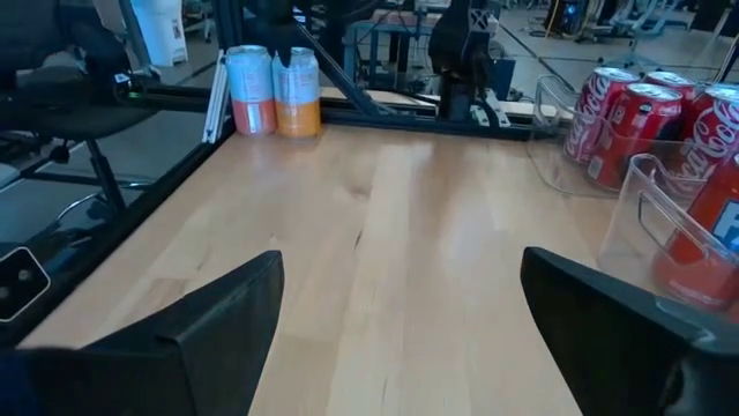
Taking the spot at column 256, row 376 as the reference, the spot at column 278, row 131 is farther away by 19.9 in.
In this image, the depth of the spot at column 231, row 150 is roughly 21.1 in.
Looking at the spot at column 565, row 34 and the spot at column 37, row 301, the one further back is the spot at column 565, row 34.
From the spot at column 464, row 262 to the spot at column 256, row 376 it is 11.8 in.
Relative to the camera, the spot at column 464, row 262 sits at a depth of 14.3 in.
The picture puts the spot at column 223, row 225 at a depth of 15.5 in.
